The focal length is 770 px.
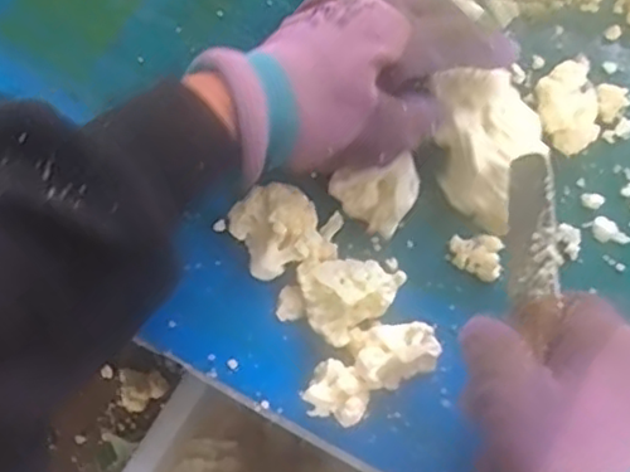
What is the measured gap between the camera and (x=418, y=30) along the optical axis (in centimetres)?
34.7

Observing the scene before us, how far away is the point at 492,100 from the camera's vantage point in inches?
15.43

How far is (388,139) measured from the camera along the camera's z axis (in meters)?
0.343

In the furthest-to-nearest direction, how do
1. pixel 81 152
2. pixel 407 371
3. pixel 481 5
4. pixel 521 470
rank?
pixel 481 5 → pixel 407 371 → pixel 81 152 → pixel 521 470

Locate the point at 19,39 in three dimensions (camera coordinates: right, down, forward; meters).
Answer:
(-0.158, -0.105, 0.405)

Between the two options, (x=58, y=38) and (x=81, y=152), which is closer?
(x=81, y=152)

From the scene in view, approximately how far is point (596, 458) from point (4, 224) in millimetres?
216

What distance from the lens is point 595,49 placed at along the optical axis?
1.389 ft

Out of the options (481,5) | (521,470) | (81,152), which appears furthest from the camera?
(481,5)

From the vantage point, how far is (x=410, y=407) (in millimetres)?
377

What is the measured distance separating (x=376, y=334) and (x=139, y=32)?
0.672 ft

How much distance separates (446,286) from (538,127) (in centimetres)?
9.2

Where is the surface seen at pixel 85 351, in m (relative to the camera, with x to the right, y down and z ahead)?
(-0.090, 0.046, 0.300)

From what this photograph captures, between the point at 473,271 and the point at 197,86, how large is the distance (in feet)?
0.537

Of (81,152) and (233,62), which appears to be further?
(233,62)

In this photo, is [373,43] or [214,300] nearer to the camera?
[373,43]

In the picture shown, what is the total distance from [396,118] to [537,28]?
137 mm

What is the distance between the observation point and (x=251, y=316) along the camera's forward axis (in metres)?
0.390

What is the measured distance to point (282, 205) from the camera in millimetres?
365

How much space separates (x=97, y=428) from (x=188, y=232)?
382 millimetres

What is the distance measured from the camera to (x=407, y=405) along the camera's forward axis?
377 mm

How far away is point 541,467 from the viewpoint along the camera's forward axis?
0.862 feet

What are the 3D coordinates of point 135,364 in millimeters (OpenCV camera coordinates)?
(-168, 120, 716)
